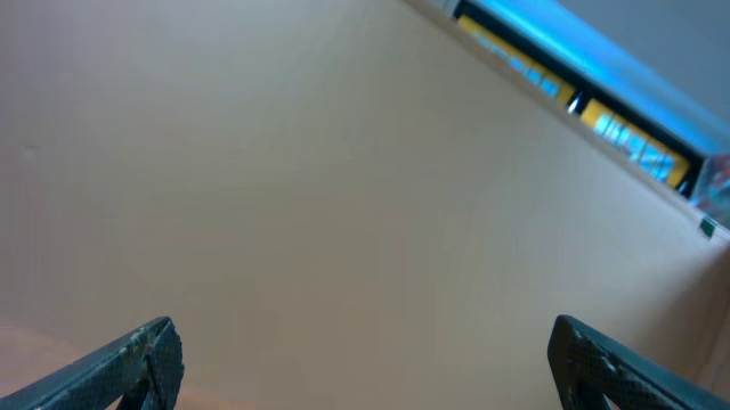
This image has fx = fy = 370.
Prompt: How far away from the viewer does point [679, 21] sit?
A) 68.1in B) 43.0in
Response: A

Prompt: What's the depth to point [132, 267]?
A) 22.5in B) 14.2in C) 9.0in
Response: A

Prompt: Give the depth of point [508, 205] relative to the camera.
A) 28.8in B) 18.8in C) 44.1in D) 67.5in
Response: A

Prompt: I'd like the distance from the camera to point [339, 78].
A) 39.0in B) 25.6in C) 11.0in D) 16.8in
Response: B

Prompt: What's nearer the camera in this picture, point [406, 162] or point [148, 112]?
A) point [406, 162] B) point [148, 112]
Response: B

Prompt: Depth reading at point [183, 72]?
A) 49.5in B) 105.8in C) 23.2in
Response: C

